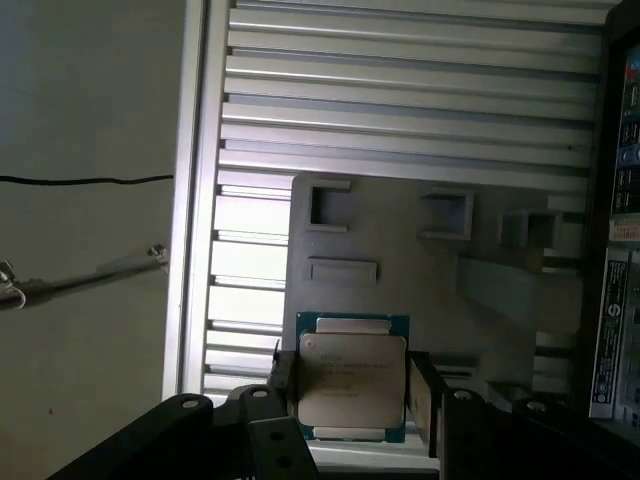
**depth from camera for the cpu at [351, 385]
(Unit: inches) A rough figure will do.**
Depth: 6 inches.

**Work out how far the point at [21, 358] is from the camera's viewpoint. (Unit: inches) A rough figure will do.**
It's roughly 48 inches from the lens.

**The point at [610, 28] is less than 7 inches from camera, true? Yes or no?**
No

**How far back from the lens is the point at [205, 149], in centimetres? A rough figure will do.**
Roughly 34 centimetres.

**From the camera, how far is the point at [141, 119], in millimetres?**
1179 millimetres, roughly.

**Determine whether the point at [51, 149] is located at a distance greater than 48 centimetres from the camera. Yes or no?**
Yes

